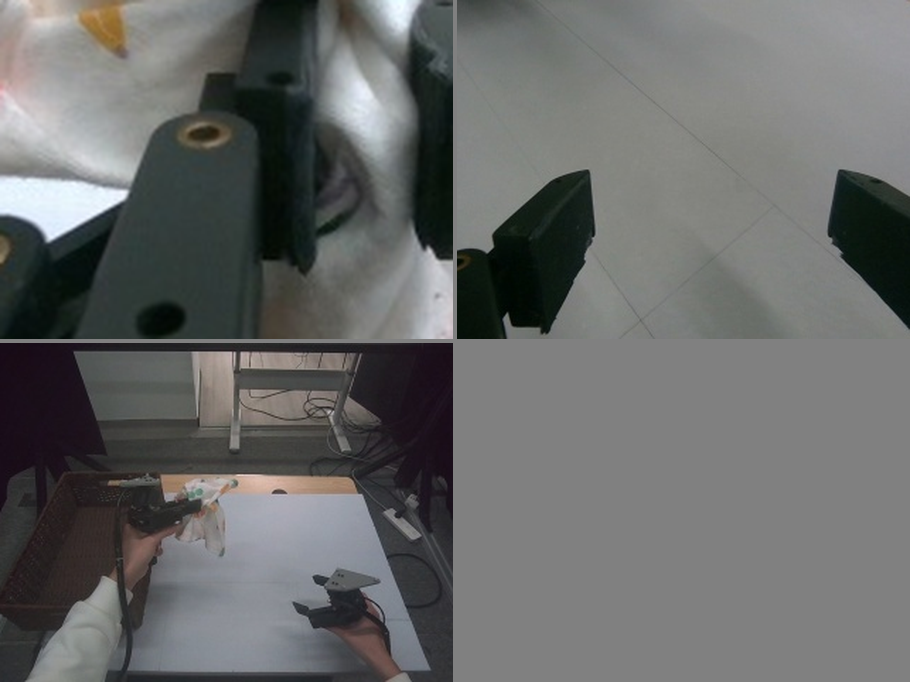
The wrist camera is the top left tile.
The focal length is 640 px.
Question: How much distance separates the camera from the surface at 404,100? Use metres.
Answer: 0.094 m from the camera.

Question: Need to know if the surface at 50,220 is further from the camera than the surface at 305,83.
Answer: Yes.

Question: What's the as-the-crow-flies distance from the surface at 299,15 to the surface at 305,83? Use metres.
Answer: ~0.019 m

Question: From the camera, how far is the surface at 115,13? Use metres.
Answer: The surface at 115,13 sits about 0.110 m away.

